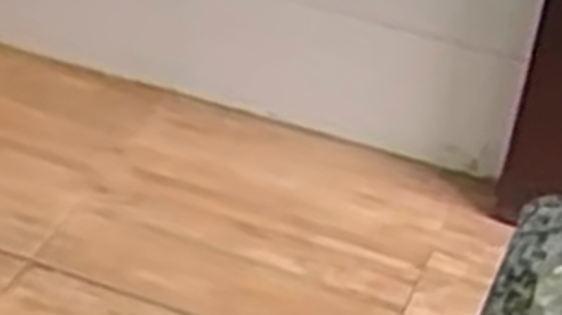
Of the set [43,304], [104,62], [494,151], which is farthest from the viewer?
[104,62]

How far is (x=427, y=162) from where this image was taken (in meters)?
2.362

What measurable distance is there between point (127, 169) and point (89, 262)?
26.0 cm

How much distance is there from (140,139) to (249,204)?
0.893 ft

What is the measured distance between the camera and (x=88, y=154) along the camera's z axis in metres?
2.344

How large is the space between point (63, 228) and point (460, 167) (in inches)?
27.15

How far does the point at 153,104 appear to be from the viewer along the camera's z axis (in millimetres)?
2522

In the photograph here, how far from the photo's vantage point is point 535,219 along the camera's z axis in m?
1.038

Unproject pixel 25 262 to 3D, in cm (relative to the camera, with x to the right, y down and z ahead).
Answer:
(-41.3, 16.9, 208.9)

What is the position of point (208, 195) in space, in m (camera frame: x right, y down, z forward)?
(-0.127, 0.067, 2.296)

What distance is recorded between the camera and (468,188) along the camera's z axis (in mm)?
2266

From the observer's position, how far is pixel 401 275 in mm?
2143

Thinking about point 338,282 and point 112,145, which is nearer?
point 338,282

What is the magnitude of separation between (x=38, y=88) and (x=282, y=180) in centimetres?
52.2

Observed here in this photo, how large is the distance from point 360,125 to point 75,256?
25.12 inches

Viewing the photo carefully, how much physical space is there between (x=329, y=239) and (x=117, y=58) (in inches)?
27.41

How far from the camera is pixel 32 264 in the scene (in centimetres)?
208.3

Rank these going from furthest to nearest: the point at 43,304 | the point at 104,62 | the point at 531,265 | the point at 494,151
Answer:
the point at 104,62, the point at 494,151, the point at 43,304, the point at 531,265

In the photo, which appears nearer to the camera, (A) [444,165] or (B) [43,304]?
(B) [43,304]

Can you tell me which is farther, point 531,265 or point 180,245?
point 180,245

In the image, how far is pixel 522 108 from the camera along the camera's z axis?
7.296ft

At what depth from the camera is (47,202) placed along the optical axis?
2211 mm

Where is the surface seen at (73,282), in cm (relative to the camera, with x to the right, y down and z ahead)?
(-32.6, 19.7, 204.1)
